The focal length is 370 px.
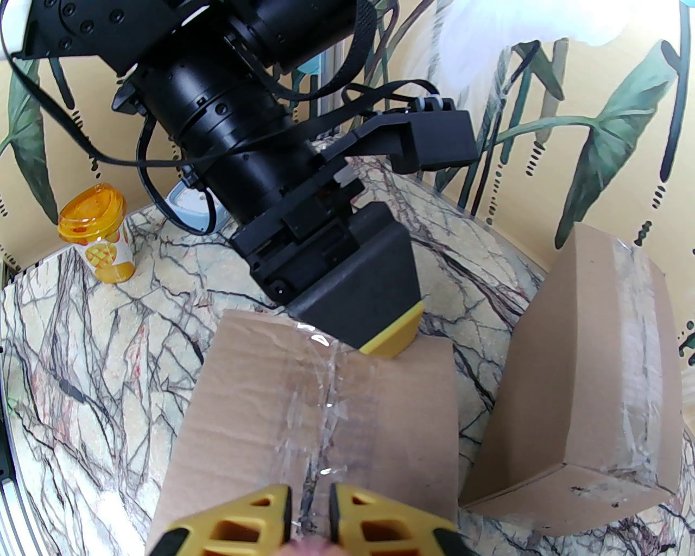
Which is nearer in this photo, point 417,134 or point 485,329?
point 417,134

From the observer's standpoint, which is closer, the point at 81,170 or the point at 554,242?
the point at 554,242

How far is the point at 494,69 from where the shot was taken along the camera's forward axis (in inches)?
15.22

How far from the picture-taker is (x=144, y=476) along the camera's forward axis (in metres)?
0.277

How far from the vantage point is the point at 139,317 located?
0.399m

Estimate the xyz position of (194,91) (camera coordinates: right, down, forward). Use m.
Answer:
(-0.053, -0.085, 0.141)

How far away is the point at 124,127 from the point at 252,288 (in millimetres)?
362

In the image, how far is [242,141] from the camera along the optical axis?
0.150 meters

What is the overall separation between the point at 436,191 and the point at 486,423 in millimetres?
409

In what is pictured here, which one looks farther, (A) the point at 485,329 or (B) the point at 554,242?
(B) the point at 554,242

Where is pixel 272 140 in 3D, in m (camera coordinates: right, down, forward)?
(-0.018, -0.062, 0.152)

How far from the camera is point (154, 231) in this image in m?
0.503

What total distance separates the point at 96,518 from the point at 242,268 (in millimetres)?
345

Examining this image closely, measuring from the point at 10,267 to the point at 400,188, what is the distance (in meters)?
0.721

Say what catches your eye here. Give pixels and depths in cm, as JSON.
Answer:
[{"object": "orange lid", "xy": [100, 234], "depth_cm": 36.0}]

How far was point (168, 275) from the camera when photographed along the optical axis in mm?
445

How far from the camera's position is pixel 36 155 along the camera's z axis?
1.380 ft

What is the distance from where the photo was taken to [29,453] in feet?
0.881
